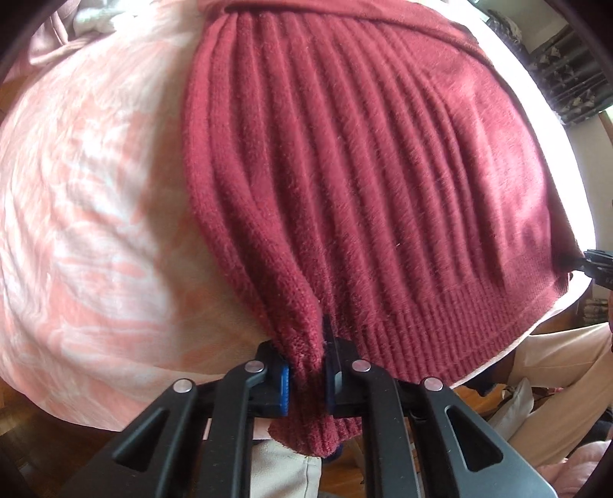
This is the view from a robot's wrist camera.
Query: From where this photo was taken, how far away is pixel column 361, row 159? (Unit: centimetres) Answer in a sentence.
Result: From the lens, pixel column 361, row 159 is about 12.2 cm away.
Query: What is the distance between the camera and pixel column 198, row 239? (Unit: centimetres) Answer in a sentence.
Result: Pixel column 198, row 239 has a depth from the camera of 11.9 cm.
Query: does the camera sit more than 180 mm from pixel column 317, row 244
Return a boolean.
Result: false
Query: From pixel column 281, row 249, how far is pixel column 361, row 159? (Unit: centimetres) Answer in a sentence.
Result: As the crow flies, pixel column 281, row 249 to pixel column 361, row 159 is 7.0 cm.
